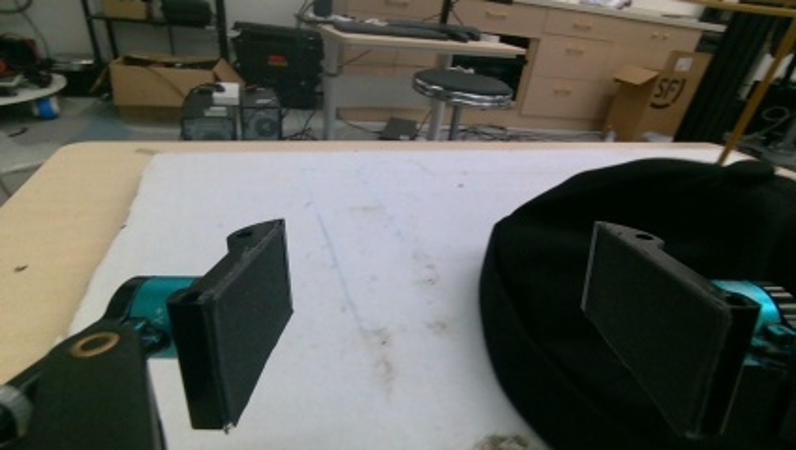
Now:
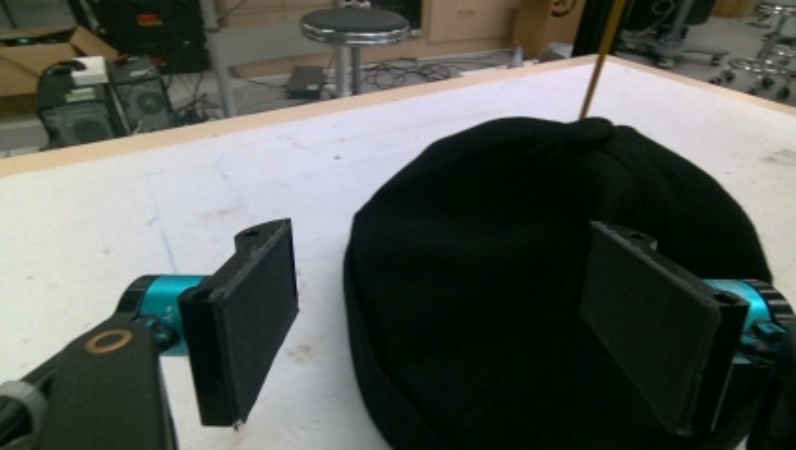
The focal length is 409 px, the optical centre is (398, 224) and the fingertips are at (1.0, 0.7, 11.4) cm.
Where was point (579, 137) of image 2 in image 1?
[740, 173]
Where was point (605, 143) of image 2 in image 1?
[767, 180]
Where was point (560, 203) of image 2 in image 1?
[715, 227]
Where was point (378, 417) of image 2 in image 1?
[513, 389]
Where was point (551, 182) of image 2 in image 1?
[706, 209]
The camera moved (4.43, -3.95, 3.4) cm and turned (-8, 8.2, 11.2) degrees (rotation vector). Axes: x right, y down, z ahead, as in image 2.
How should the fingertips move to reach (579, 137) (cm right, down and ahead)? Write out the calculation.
Match in image 1: (740, 173)
Lens distortion: small
Without the rotation = (740, 173) rotated by (8, -8.2, -11.2) degrees = (641, 65)
Shift in y = 65 - 137 = -72 px
Pixels from centre = 65 - 224 = -159 px
Depth = (focal length · move down - pixels from centre · move ahead) / shift = (409 · (-3.95) - (-159) · 3.4) / (-72) = (-1615.55 - (-540.6)) / (-72) = -1074.95 / (-72) = 14.9 cm
Right of the camera = (x - centre x) · depth / focal length = (579 - 398) · 14.9 / 409 = 6.6 cm
Down from the camera = (y - centre y) · depth / focal length = (137 - 224) · 14.9 / 409 = -3.2 cm
From the fingertips = (right, down, depth) - fingertips = (6.6, -3.2, 14.9) - (1.0, 0.7, 11.4) = (5.6, -3.9, 3.5) cm
Between the fingers? no
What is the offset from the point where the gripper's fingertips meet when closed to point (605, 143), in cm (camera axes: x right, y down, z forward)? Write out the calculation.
Match in image 1: (767, 180)
Lens distortion: small
Without the rotation = (767, 180) rotated by (8, -8.2, -11.2) degrees = (664, 68)
Shift in y = 68 - 143 = -75 px
Pixels from centre = 68 - 224 = -156 px
Depth = (focal length · move down - pixels from centre · move ahead) / shift = (409 · (-3.95) - (-156) · 3.4) / (-75) = (-1615.55 - (-530.4)) / (-75) = -1085.15 / (-75) = 14.5 cm
Right of the camera = (x - centre x) · depth / focal length = (605 - 398) · 14.5 / 409 = 7.3 cm
Down from the camera = (y - centre y) · depth / focal length = (143 - 224) · 14.5 / 409 = -2.9 cm
From the fingertips = (right, down, depth) - fingertips = (7.3, -2.9, 14.5) - (1.0, 0.7, 11.4) = (6.3, -3.6, 3.1) cm
Between the fingers? no
